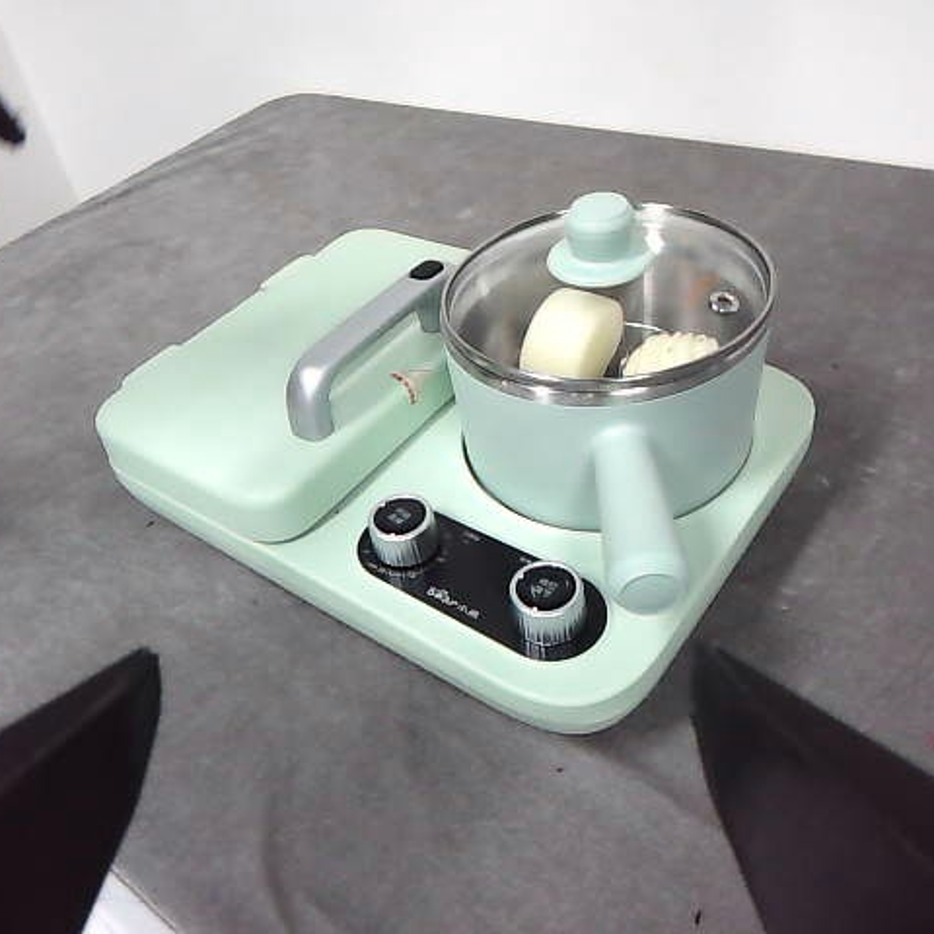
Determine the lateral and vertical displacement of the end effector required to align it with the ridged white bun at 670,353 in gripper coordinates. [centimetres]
It's 11.5 centimetres to the right and 2.8 centimetres down.

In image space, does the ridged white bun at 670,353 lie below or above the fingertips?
The ridged white bun at 670,353 appears above the fingertips in the picture.

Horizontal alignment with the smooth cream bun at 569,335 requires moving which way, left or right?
right

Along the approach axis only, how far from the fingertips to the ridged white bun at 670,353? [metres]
That'd be 0.297 metres.

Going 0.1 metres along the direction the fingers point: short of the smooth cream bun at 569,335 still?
Yes

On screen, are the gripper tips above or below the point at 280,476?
The gripper tips appear below the point at 280,476 in the picture.

